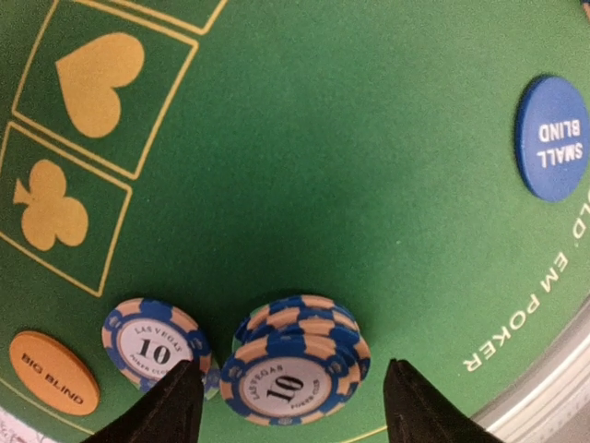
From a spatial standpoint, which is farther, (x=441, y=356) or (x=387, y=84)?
(x=441, y=356)

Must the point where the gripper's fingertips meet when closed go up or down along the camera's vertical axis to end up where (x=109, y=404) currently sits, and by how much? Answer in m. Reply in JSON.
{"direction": "down", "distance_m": 0.033}

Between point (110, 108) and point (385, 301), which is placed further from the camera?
point (385, 301)

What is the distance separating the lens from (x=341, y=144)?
0.086m

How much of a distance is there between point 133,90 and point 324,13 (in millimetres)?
58

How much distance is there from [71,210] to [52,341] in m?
0.061

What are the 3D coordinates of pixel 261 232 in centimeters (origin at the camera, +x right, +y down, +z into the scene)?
(-0.9, 0.4, 9.1)

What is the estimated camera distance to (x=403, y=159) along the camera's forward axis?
0.290 feet

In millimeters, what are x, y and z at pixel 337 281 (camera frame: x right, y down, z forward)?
(14, 20, 98)

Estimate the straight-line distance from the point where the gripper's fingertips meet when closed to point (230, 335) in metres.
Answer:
0.025

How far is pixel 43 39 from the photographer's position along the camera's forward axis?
66 mm

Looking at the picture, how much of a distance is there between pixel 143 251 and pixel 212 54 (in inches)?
2.41

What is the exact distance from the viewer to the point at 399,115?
3.33 inches

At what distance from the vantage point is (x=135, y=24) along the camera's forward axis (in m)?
0.070

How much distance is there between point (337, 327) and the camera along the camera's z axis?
8.8cm

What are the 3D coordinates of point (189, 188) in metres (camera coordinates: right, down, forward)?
(-0.029, -0.008, 0.086)

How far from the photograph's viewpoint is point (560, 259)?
108 millimetres

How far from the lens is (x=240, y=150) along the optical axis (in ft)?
0.275

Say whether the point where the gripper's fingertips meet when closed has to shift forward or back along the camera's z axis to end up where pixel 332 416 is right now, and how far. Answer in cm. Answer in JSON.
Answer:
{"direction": "forward", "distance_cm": 2.5}

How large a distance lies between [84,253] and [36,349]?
60 millimetres

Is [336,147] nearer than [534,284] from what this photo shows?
Yes

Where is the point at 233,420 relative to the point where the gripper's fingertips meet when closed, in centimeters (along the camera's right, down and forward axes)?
(-2.6, 3.6, 2.1)

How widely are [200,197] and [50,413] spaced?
152 millimetres

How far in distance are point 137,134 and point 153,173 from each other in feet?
0.040

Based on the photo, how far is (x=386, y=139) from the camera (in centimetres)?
8.6
